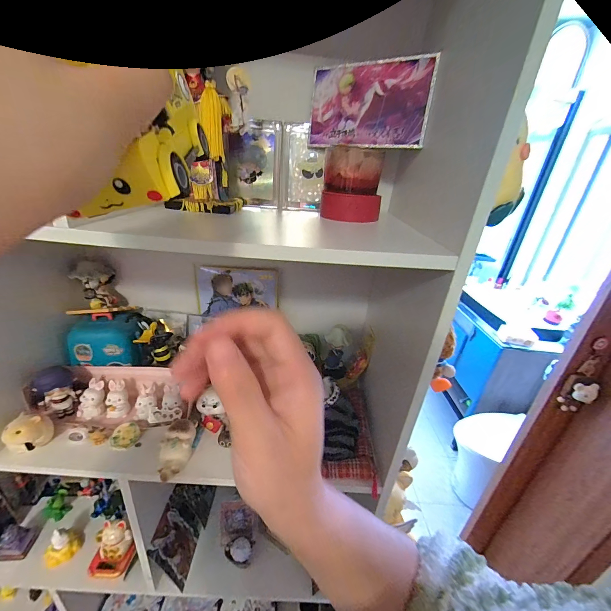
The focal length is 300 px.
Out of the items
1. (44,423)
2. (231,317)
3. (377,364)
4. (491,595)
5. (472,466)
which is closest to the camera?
(231,317)

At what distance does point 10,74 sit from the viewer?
77 mm

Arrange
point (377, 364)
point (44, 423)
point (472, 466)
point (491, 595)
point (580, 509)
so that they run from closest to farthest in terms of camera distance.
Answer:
point (491, 595) < point (44, 423) < point (377, 364) < point (580, 509) < point (472, 466)

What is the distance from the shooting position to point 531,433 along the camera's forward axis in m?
1.18

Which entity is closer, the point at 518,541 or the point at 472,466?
the point at 518,541

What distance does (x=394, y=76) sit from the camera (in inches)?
13.32

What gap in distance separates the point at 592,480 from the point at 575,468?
8.5 cm

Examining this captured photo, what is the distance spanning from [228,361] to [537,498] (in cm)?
175.8

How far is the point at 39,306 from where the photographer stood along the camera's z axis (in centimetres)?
44.6

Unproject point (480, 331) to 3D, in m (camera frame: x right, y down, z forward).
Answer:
(1.185, 0.174, 2.011)

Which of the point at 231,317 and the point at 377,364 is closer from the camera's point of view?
the point at 231,317

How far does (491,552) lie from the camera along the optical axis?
136.5 centimetres

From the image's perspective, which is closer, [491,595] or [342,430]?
[491,595]

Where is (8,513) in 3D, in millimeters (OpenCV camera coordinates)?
(-539, 377, 538)

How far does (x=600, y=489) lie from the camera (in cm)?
121.2

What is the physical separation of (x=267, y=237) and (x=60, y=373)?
34.1 cm

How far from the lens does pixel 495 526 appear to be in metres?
1.35

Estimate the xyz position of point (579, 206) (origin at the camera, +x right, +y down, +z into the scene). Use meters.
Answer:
(1.921, -0.697, 2.081)

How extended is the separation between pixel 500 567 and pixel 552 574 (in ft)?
0.70

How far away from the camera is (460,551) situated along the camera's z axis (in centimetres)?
25.6

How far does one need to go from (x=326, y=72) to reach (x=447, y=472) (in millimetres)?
2238

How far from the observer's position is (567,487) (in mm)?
1232

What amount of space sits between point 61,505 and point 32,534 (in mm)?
53
